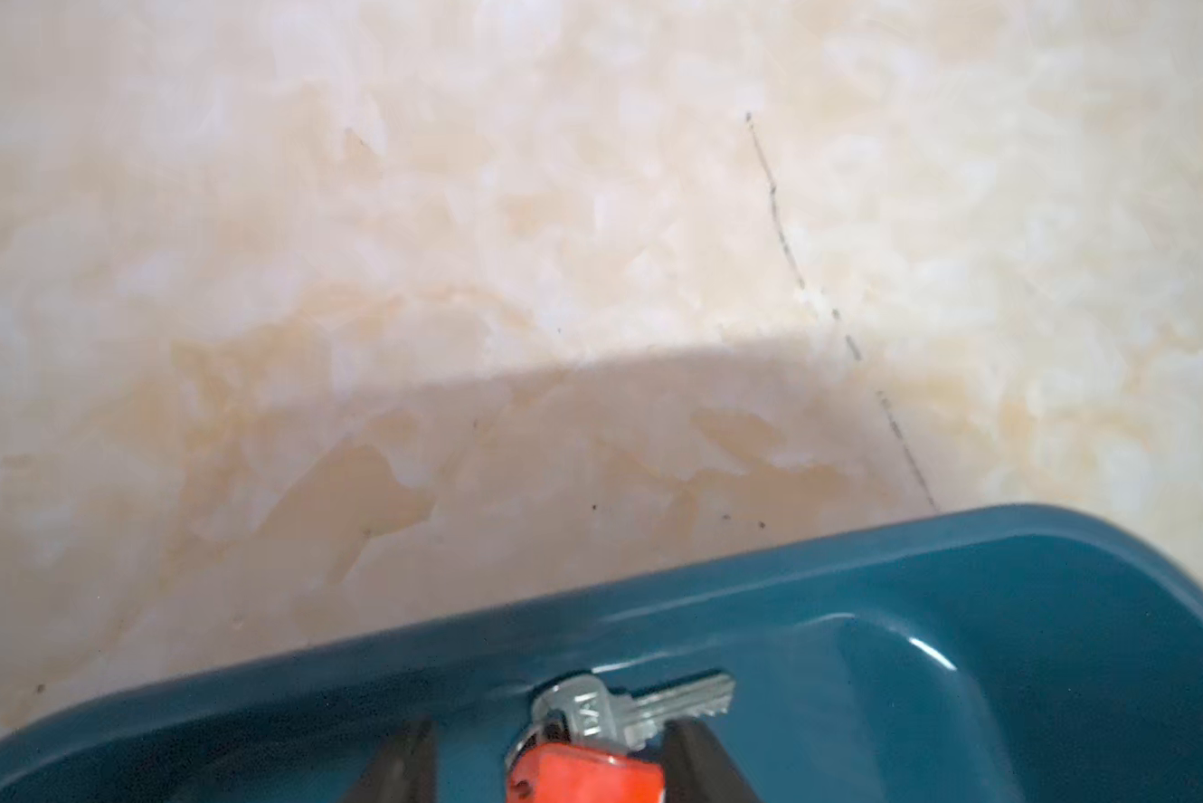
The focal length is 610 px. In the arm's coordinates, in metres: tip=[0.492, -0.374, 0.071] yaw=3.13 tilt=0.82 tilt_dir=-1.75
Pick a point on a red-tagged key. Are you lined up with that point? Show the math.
Red-tagged key: pixel (583, 795)
Going straight down, the gripper lands at: (501, 715)
Offset right in the picture: about 0.018 m
Offset up in the picture: about -0.016 m
Picture right, in the arm's axes = (cos(yaw), sin(yaw)) = (cos(3.13), sin(3.13)) = (-1.000, 0.012)
Picture up, in the arm's axes = (-sin(yaw), cos(yaw)) = (-0.012, -1.000)
Move = offset right * picture right + offset up * picture up = 0.018 * (-1.000, 0.012) + (-0.016) * (-0.012, -1.000) = (-0.018, 0.016) m
Goal = tip + move = (0.492, -0.374) + (-0.018, 0.016) = (0.474, -0.358) m
Length of the move = sqrt((-0.018)^2 + 0.016^2) = 0.024 m
Lined up (within 0.02 m)? 0.024 >= 0.02, so no
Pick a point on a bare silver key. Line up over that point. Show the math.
Bare silver key: pixel (614, 720)
Going straight down, the gripper lands at: (501, 715)
Offset right in the picture: about 0.027 m
Offset up in the picture: about -0.002 m
Picture right, in the arm's axes = (cos(yaw), sin(yaw)) = (cos(3.13), sin(3.13)) = (-1.000, 0.012)
Picture up, in the arm's axes = (-sin(yaw), cos(yaw)) = (-0.012, -1.000)
Move = offset right * picture right + offset up * picture up = 0.027 * (-1.000, 0.012) + (-0.002) * (-0.012, -1.000) = (-0.027, 0.002) m
Goal = tip + move = (0.492, -0.374) + (-0.027, 0.002) = (0.465, -0.372) m
Length of the move = sqrt((-0.027)^2 + 0.002^2) = 0.027 m
Lined up before the move (within 0.02 m)? 0.027 >= 0.02, so no
